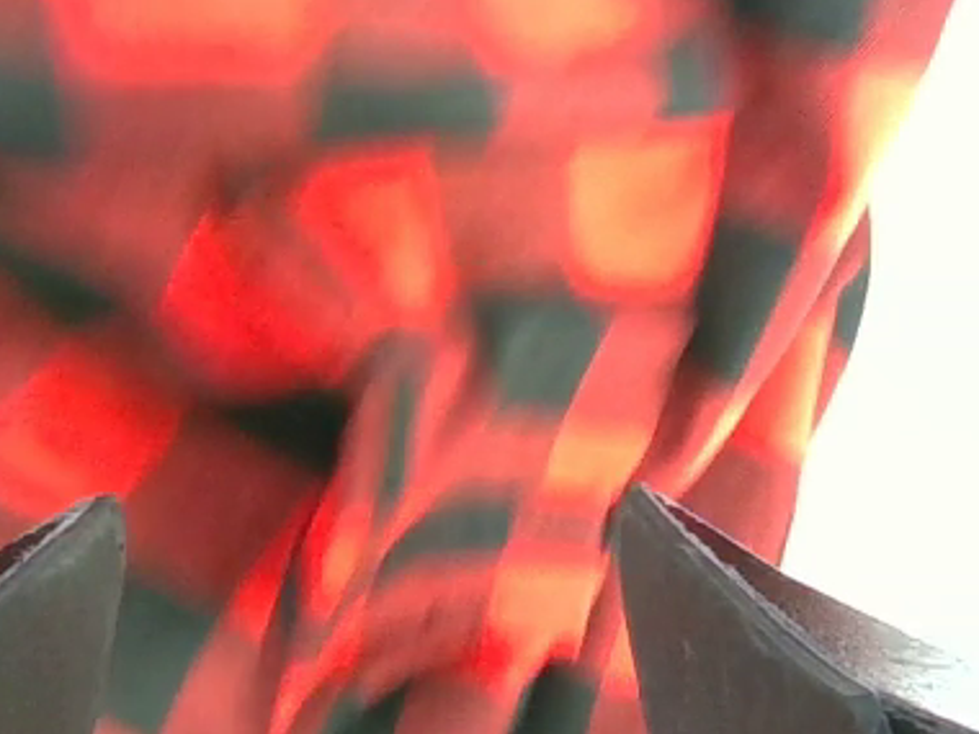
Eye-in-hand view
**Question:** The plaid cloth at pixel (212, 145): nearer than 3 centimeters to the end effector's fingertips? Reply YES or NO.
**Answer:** NO

